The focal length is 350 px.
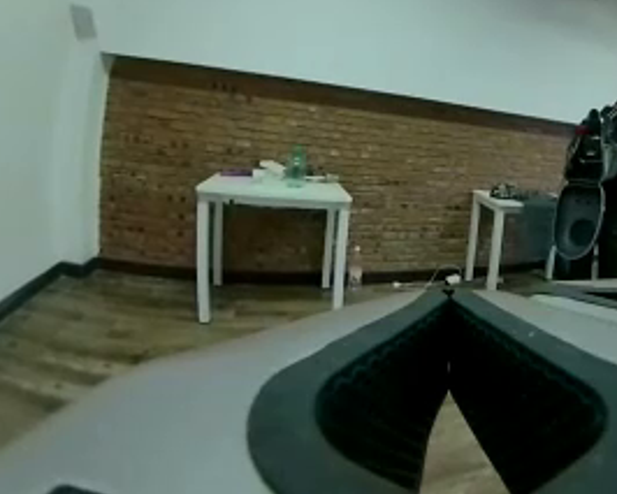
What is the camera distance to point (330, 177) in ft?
7.656

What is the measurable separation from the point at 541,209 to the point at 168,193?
2.438 metres

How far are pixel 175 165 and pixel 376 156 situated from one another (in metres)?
1.355

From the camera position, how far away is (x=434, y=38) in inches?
79.68

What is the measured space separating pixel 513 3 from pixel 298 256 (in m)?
2.581

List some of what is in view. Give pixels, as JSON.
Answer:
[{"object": "person", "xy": [597, 193]}]

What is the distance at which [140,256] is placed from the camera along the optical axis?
2533 mm

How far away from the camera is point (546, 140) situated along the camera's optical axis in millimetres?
2448

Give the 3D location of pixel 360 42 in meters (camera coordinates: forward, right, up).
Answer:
(2.027, 0.273, 1.312)

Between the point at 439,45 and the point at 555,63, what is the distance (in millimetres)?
1143

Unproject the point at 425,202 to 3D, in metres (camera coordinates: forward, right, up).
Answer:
(2.540, 0.857, 0.303)

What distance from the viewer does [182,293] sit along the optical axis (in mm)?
2397

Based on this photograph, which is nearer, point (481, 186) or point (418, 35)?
point (418, 35)

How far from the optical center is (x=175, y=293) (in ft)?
7.848

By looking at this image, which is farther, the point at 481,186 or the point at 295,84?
the point at 481,186

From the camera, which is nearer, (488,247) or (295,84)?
(295,84)

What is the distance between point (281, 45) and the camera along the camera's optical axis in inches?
79.38

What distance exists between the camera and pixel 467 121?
2.356 metres
